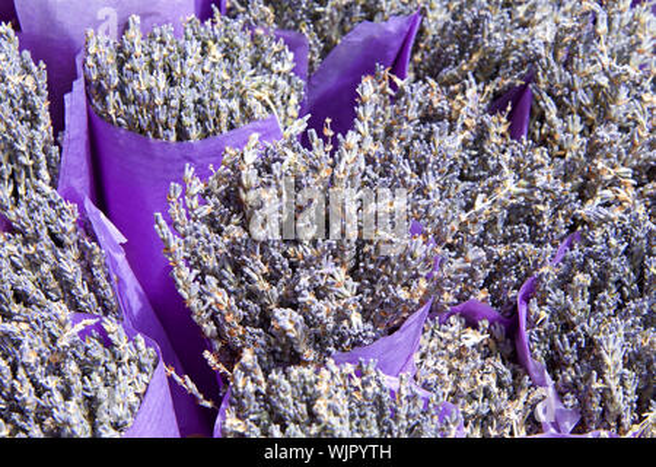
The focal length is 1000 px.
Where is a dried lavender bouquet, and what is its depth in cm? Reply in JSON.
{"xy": [296, 267], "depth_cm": 53.0}
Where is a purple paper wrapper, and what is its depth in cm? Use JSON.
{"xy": [140, 196], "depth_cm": 57.1}
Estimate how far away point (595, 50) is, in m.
0.64
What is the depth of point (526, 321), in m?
0.57
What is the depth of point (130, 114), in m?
0.56
